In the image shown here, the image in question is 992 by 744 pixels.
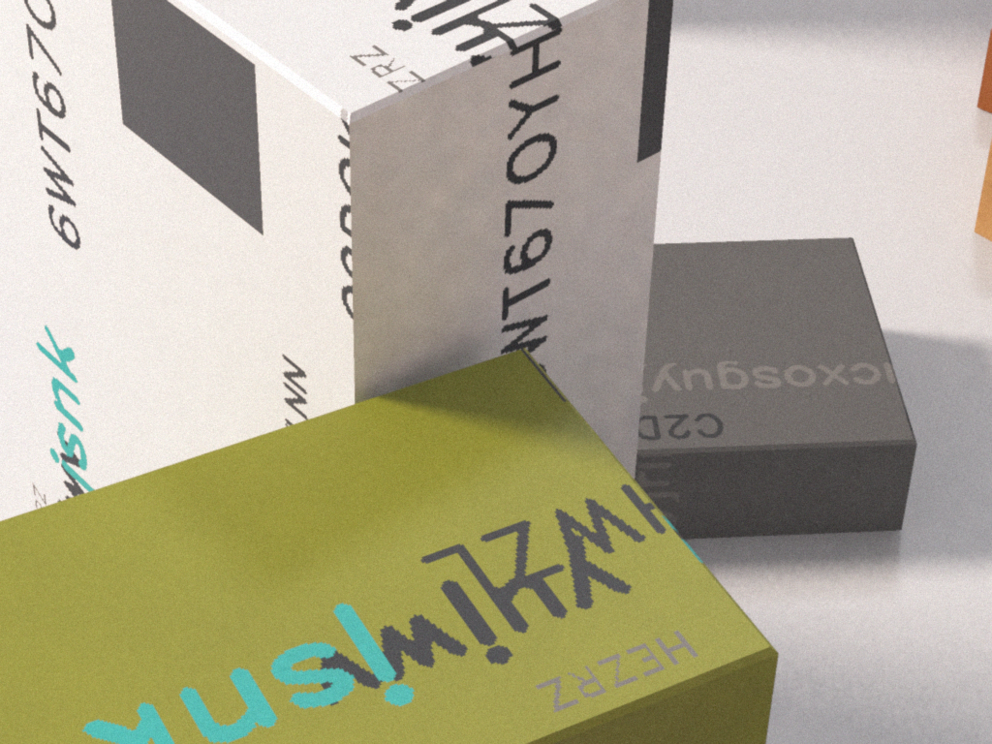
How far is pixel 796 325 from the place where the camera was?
0.56 m

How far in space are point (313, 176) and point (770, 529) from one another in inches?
10.23

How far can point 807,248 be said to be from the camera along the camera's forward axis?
0.58 metres

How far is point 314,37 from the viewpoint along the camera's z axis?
30.8 centimetres

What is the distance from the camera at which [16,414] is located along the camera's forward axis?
0.42m

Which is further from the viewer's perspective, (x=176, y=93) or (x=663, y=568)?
(x=176, y=93)

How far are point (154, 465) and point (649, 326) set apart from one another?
197 millimetres

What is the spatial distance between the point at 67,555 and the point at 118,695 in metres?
0.02

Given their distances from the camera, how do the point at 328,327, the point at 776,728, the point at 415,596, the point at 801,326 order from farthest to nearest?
1. the point at 801,326
2. the point at 776,728
3. the point at 328,327
4. the point at 415,596

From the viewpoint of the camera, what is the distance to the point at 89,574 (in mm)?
297

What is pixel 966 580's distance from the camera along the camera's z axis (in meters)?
0.54

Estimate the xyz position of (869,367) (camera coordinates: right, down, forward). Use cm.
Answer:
(8.4, -0.1, 55.1)

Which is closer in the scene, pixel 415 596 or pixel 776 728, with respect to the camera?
pixel 415 596

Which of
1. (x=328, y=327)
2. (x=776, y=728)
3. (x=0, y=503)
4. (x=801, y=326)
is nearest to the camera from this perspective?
(x=328, y=327)

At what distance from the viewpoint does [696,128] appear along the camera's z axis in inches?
26.28

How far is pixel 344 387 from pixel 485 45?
0.164ft

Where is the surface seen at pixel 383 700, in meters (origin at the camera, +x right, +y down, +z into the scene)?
(-0.013, 0.038, 0.283)

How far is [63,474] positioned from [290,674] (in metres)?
0.14

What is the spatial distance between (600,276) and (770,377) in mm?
206

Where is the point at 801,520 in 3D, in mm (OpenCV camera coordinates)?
(68, 33, 545)

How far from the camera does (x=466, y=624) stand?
29.2 cm

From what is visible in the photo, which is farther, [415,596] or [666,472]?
[666,472]

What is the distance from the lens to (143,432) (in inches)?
15.11
